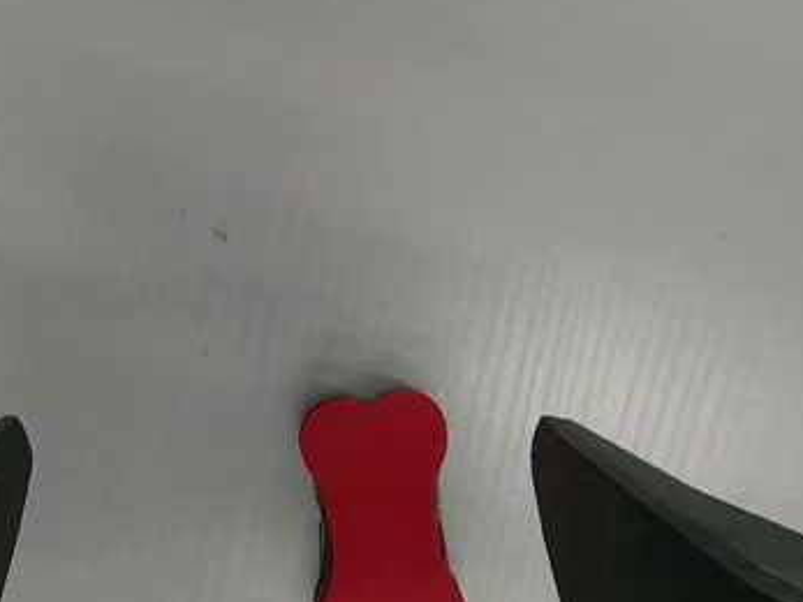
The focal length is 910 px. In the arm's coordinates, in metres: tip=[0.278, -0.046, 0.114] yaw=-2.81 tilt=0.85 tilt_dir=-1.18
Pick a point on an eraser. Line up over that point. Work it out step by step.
Eraser: at (380, 526)
Where the gripper would land: (306, 383)
Gap right in the picture ≈ 0.020 m
Gap up in the picture ≈ -0.037 m
Picture right, in the arm's axes = (cos(yaw), sin(yaw)) = (cos(-2.81), sin(-2.81)) = (-0.946, -0.326)
Picture up, in the arm's axes = (-sin(yaw), cos(yaw)) = (0.326, -0.946)
Move = gap right · picture right + gap up · picture up = 0.020 · (-0.946, -0.326) + (-0.037) · (0.326, -0.946) = (-0.031, 0.028) m
Goal = tip + move = (0.278, -0.046) + (-0.031, 0.028) = (0.247, -0.018) m
Length of the move = √((-0.031)² + 0.028²) = 0.042 m
Lined up before moving (within 0.02 m)? 0.042 ≥ 0.02, so no
